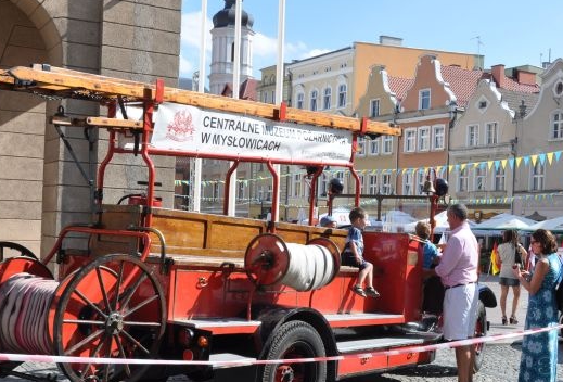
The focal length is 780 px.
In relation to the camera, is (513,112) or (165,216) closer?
(165,216)

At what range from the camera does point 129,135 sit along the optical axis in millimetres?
6431

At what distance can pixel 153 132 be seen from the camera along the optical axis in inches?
233

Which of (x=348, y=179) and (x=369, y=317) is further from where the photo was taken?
(x=348, y=179)

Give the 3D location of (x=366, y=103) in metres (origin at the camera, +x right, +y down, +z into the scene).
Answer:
(5.74, -5.92, 53.07)

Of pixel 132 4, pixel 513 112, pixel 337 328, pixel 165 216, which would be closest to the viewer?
pixel 165 216

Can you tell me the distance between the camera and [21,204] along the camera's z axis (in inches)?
470

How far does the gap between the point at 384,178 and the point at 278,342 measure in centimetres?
4558

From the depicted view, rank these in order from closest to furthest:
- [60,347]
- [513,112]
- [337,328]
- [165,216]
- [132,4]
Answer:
1. [60,347]
2. [165,216]
3. [337,328]
4. [132,4]
5. [513,112]

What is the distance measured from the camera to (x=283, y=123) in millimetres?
6883

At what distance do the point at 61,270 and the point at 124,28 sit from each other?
5.47 m

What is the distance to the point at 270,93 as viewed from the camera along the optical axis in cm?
6533

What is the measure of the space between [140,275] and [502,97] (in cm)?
4161

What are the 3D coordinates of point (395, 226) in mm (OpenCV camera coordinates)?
(1280, 396, 8754)

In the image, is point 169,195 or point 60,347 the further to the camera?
point 169,195

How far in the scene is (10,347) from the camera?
222 inches

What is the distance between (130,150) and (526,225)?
25404mm

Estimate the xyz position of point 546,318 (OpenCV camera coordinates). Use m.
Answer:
(2.70, 1.30, 7.93)

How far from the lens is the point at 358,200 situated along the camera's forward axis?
8075 millimetres

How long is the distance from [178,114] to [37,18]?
19.9 feet

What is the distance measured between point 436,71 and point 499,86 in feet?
12.9

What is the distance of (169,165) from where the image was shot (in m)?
11.4

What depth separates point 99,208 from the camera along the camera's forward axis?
639cm
